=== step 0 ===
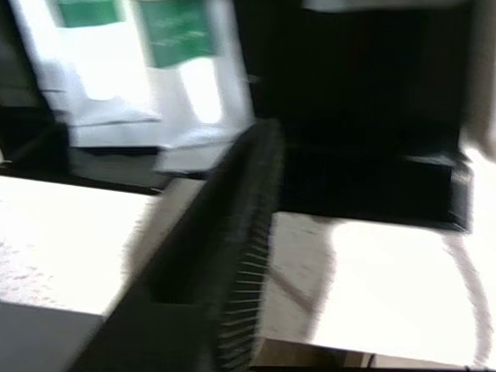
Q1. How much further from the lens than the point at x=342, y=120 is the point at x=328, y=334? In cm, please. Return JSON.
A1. {"estimate_cm": 10}

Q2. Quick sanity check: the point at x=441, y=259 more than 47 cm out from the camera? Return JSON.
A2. {"estimate": false}

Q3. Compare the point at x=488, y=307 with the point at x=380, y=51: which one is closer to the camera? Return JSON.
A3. {"estimate": "point at x=380, y=51"}

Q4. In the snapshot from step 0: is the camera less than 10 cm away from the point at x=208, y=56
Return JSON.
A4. {"estimate": false}

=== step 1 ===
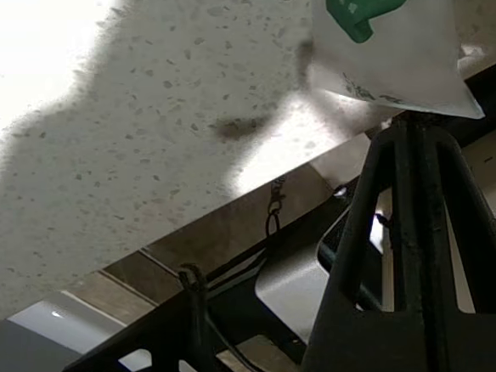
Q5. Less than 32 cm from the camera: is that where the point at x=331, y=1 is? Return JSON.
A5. {"estimate": true}

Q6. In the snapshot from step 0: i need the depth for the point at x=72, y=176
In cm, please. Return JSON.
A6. {"estimate_cm": 26}

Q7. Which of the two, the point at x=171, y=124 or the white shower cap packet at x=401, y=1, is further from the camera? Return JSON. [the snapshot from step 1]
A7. {"estimate": "point at x=171, y=124"}

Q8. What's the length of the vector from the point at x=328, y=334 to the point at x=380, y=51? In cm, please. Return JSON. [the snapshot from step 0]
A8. {"estimate_cm": 19}

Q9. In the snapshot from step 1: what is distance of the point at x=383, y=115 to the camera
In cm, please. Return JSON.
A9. {"estimate_cm": 22}

